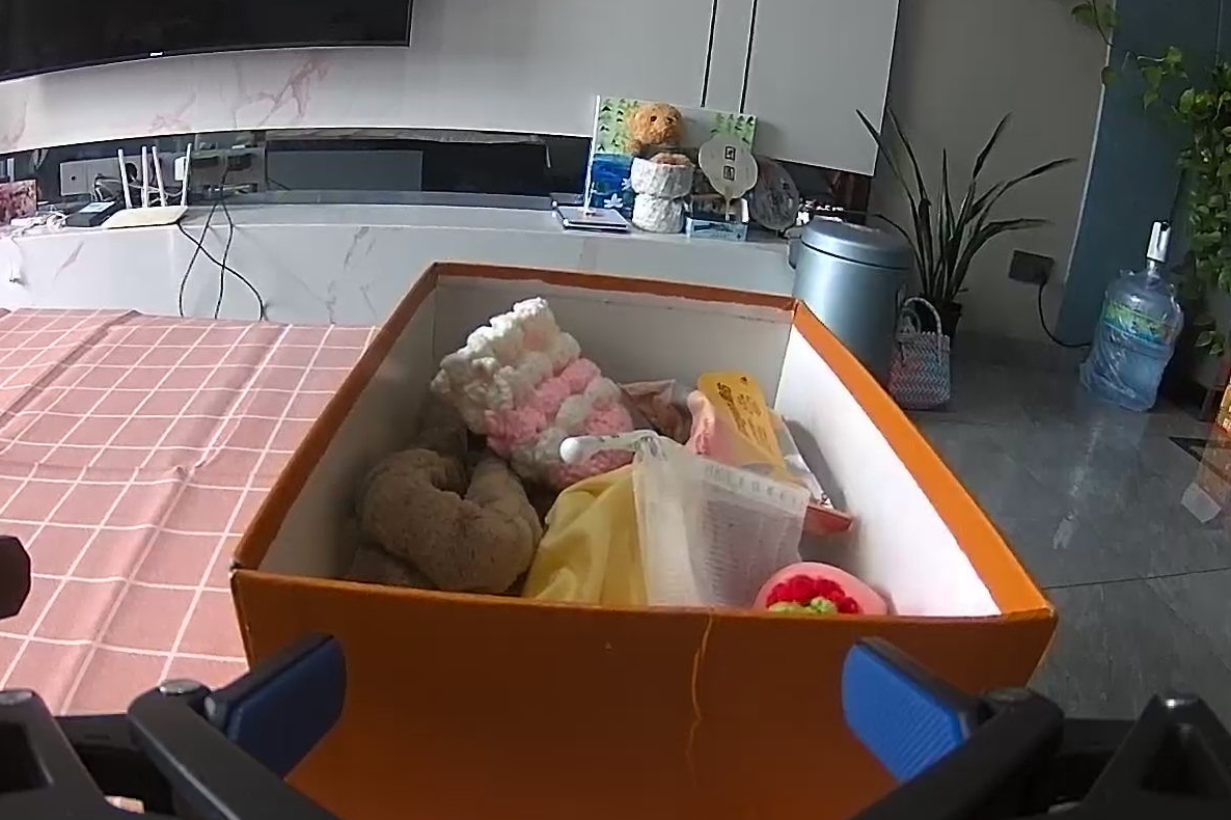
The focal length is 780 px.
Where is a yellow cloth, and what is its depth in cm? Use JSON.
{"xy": [595, 549], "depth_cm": 26.8}
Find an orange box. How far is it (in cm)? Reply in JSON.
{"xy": [569, 694], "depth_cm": 17.5}
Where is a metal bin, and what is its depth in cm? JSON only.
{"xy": [849, 279], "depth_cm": 150.6}
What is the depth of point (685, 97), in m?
1.736
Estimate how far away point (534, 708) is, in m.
0.176
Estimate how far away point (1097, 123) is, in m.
1.855
